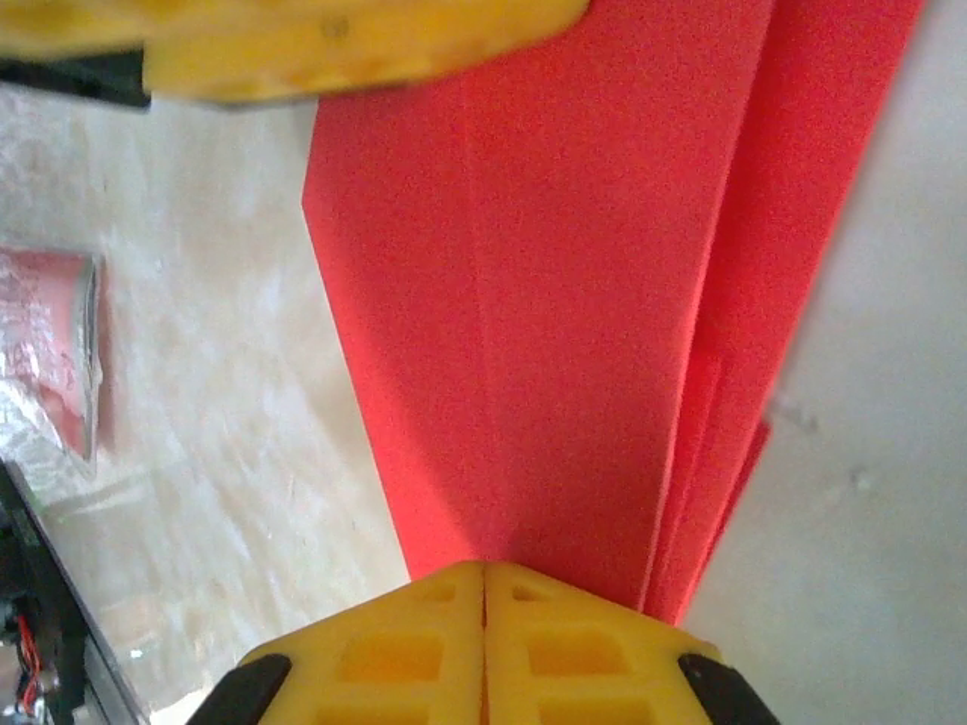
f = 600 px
- For this frame, decide whether the end effector is aligned with the red sheet @ column 511, row 215 to within 0.03 metres.
- No
- What is the remaining forward travel for the fingers to reach the red sheet @ column 511, row 215? Round it.
- I'd say 0.02 metres.
